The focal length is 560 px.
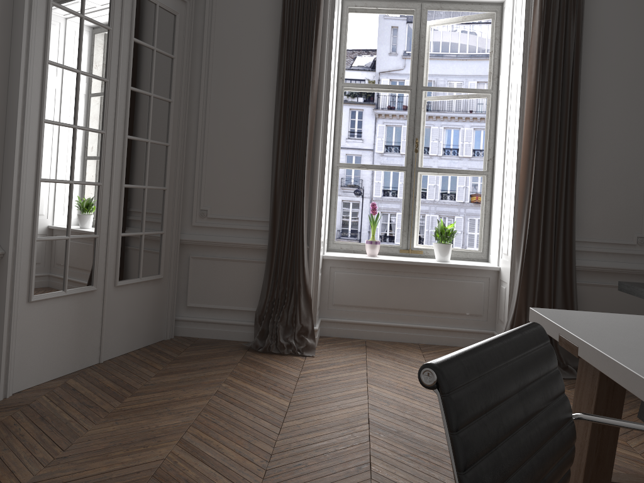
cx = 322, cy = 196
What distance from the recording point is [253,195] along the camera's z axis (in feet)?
14.6

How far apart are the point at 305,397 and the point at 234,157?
201cm

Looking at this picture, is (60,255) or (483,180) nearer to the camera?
(60,255)

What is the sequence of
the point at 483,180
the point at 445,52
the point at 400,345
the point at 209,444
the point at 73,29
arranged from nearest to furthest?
the point at 209,444 → the point at 73,29 → the point at 400,345 → the point at 483,180 → the point at 445,52

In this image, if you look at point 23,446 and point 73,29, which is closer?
point 23,446

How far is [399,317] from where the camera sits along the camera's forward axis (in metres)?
4.70

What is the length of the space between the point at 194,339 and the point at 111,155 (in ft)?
5.29

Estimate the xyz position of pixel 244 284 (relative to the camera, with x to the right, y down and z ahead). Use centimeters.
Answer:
(-62, 70, 444)

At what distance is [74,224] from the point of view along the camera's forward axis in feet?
11.1

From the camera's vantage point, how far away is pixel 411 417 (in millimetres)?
3034

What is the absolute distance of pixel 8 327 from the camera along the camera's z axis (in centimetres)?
295

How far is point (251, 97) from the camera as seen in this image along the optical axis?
446 centimetres

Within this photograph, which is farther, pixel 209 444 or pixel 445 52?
pixel 445 52

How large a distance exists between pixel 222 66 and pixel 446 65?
14.1ft

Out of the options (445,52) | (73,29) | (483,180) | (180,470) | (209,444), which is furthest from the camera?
(445,52)

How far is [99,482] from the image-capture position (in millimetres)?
2174

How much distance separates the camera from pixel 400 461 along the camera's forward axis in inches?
98.6

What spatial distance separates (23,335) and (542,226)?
3536mm

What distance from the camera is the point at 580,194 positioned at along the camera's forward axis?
4276mm

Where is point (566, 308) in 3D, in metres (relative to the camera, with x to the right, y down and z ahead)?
(1.83, 0.84, 4.15)

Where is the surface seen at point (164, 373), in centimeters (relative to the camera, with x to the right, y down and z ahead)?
(-99, 112, 351)

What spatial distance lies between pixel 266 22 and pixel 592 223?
118 inches

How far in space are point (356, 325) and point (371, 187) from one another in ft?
11.3
